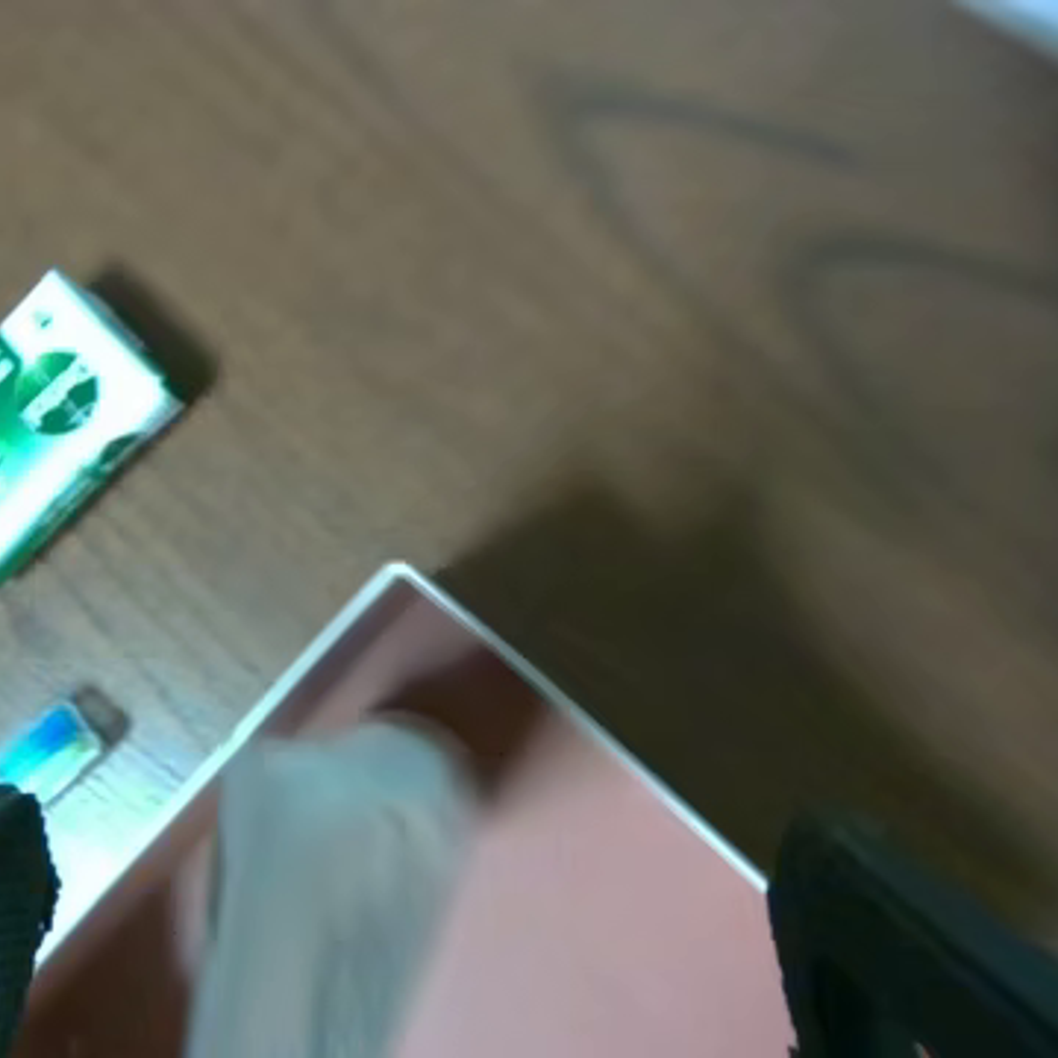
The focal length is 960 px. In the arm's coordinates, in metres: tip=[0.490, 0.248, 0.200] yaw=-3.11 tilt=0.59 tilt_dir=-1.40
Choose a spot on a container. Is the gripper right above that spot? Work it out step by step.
Container: at (645, 880)
Spot straight below the gripper: (460, 736)
Offset right in the picture ≈ 0.055 m
Offset up in the picture ≈ -0.042 m
Picture right, in the arm's axes = (cos(yaw), sin(yaw)) = (cos(-3.11), sin(-3.11)) = (-1.000, -0.032)
Picture up, in the arm's axes = (-sin(yaw), cos(yaw)) = (0.032, -1.000)
Move = offset right × picture right + offset up × picture up = 0.055 × (-1.000, -0.032) + (-0.042) × (0.032, -1.000) = (-0.056, 0.040) m
Goal = tip + move = (0.490, 0.248) + (-0.056, 0.040) = (0.434, 0.288) m
Length of the move = √((-0.056)² + 0.040²) = 0.069 m
Lined up (within 0.02 m)? 0.069 ≥ 0.02, so no
